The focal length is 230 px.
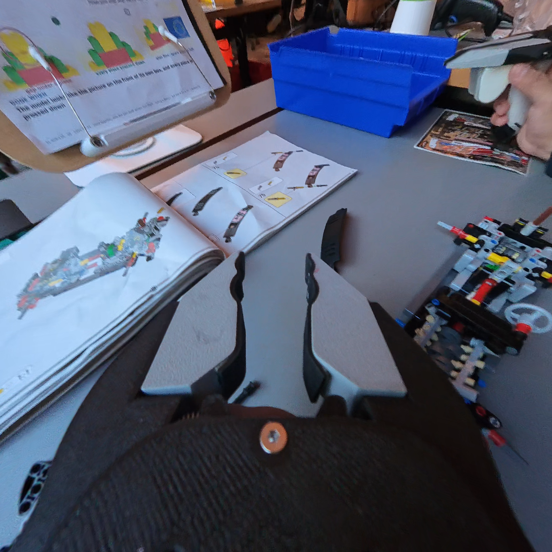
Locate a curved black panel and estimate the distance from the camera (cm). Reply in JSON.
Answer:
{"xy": [334, 239], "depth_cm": 25.2}

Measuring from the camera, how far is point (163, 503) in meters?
0.04

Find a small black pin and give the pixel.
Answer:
(246, 389)

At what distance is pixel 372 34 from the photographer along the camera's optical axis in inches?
19.15

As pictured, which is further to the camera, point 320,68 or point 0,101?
point 320,68

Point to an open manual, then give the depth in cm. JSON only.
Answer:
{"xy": [119, 254], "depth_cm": 22.7}

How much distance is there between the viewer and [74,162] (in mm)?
271

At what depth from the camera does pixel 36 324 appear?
0.663ft

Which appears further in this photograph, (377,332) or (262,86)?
(262,86)

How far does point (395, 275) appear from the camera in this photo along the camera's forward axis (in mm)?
239

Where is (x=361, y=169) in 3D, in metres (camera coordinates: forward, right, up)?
(0.360, 0.133, 0.166)

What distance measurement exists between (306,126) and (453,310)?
0.44 metres

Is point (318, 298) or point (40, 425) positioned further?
point (40, 425)

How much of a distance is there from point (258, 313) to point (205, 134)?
40.4cm

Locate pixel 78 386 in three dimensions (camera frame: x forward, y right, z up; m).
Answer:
(0.183, -0.156, -0.087)

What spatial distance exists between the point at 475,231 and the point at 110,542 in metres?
0.32

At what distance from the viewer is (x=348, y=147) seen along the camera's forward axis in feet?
1.31

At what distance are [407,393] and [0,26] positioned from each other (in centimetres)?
43.5

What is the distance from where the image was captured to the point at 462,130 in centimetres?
42.7

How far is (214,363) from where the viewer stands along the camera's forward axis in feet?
0.23
